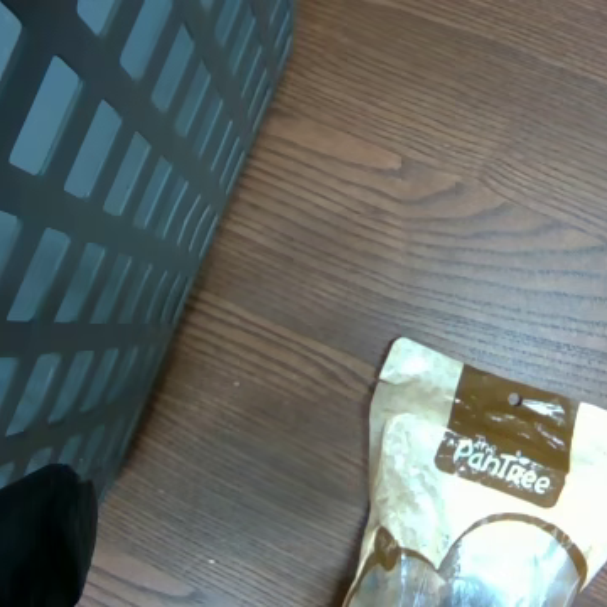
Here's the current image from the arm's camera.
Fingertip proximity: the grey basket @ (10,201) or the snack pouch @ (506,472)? grey basket
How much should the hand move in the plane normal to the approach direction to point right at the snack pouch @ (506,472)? right: 87 mm; down: 143 mm
